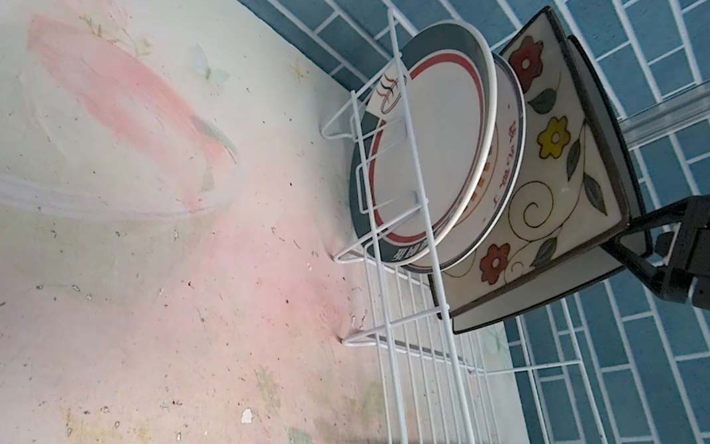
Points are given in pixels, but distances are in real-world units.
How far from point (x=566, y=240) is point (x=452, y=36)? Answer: Best guess: 0.179 metres.
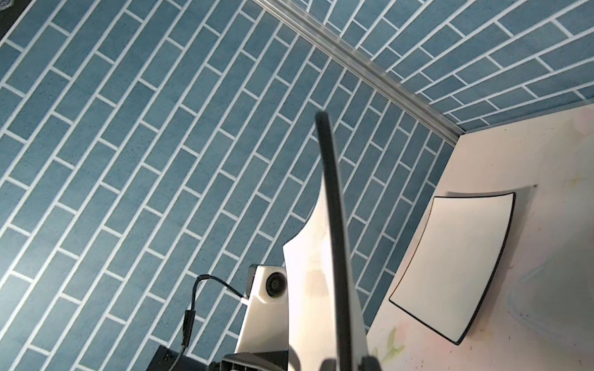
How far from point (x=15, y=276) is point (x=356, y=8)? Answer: Best guess: 0.741 metres.
